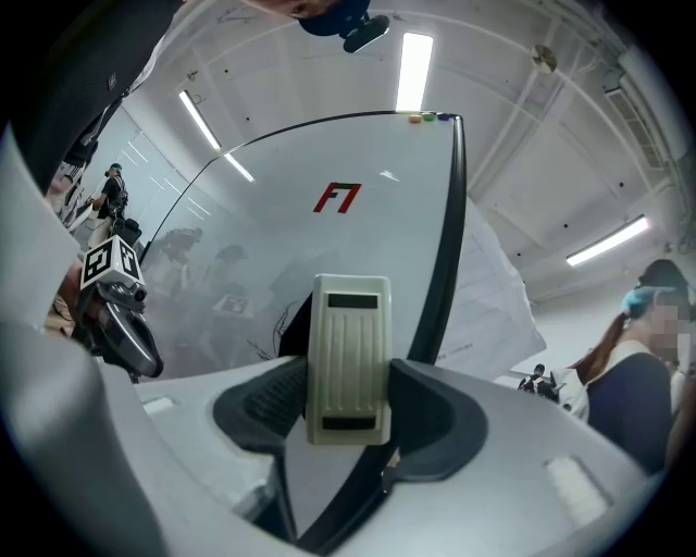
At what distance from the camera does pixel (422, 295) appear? I'd say 0.139 meters.
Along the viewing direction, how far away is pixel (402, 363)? That's 0.086 meters.
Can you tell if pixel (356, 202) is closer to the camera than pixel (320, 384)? No
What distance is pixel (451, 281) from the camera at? I'd say 0.136 meters.
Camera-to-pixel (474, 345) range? Close to 0.135 meters.
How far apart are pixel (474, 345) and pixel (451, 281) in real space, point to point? Estimated: 0.074 meters.
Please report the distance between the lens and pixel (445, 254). 0.148 meters from the camera.
